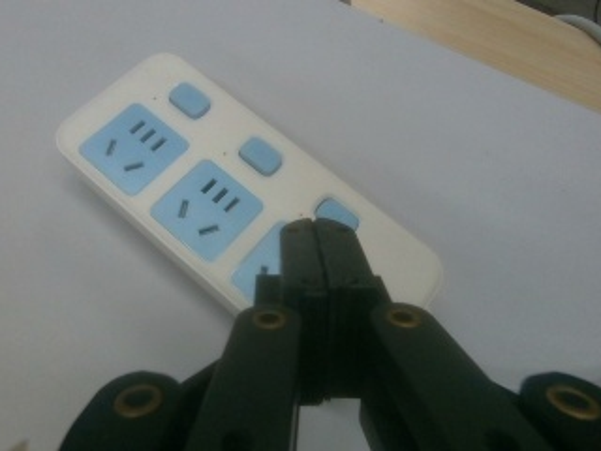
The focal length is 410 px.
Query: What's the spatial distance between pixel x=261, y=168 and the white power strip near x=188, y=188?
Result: about 3.1 cm
